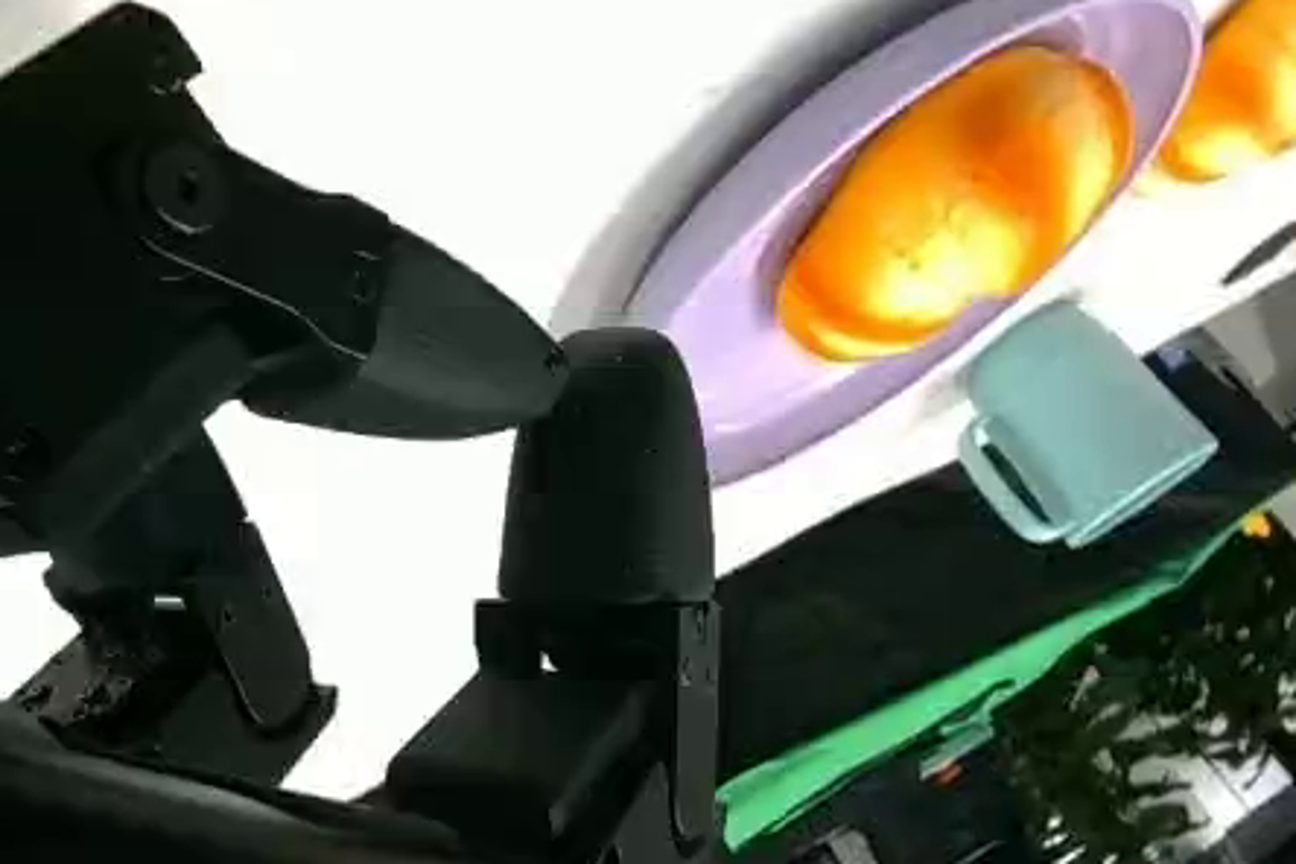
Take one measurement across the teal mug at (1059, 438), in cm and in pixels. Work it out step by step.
Physical size ≈ 9.1 cm
Edges: (989, 504), (1141, 363)
Size in the image = √((1141 - 989)² + (504 - 363)²) = 207 px
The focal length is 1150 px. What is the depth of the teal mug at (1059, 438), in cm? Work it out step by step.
Depth = focal length × physical size / size in the image = 1150 × 9.1 / 207 = 50.6 cm
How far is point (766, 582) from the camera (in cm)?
97.9
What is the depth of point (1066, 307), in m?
0.526
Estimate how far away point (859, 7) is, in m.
0.246
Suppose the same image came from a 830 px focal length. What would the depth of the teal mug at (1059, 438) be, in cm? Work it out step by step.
Depth = focal length × physical size / size in the image = 830 × 9.1 / 207 = 36.5 cm
